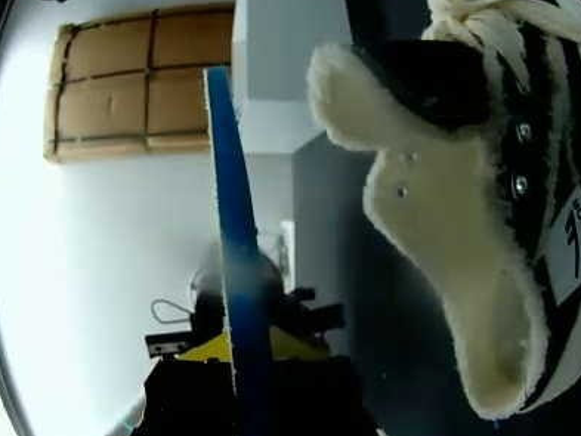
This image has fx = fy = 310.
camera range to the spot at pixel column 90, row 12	130.3 centimetres
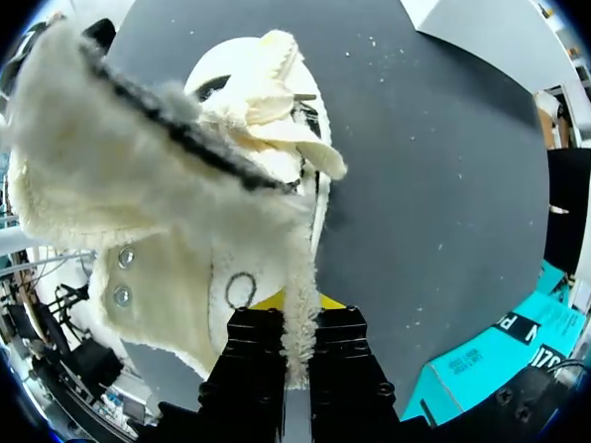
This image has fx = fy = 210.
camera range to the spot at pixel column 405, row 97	13.4 centimetres
